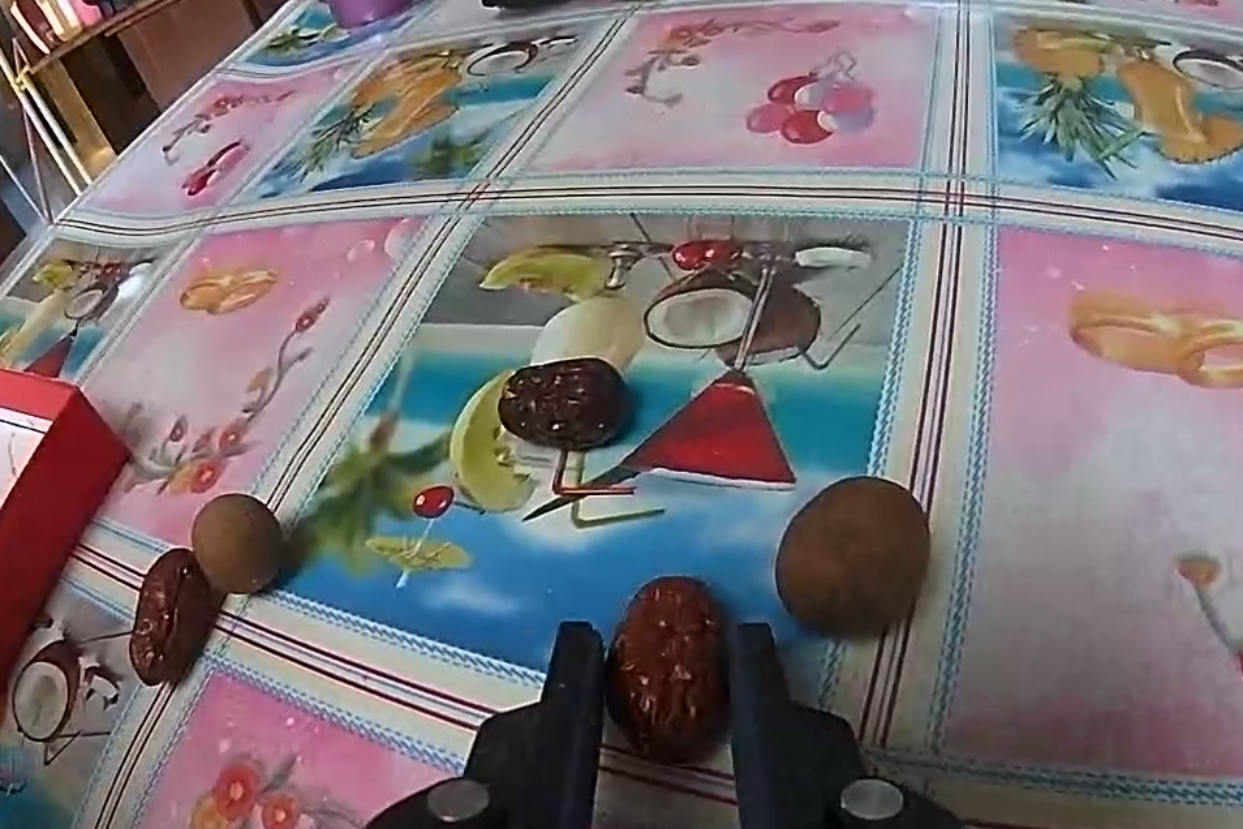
**Question:** How broad is the darker date seen at (563,404)? (Unit: cm) Roughly is fine. Tell me briefly.
**Answer:** About 2cm across.

**Question:** The darker date seen at (563,404): how long? (Unit: cm) Roughly is fine. Tell me briefly.
**Answer:** It measures roughly 3cm.

**Question:** Before I pick it up, is the round brown fruit seen at (854,555) wider than 4.8cm?
**Answer:** no

**Question:** Please report the distance between the lens and the patterned tablecloth seen at (1192,469). (Unit: cm) Roughly is fine. Tell me briefly.
**Answer:** That's 13cm.

**Question:** From the camera, how far is the wrinkled red date seen at (667,664)? (Unit: cm) Roughly is fine. Tell me briefly.
**Answer:** The camera is 12cm from the wrinkled red date seen at (667,664).

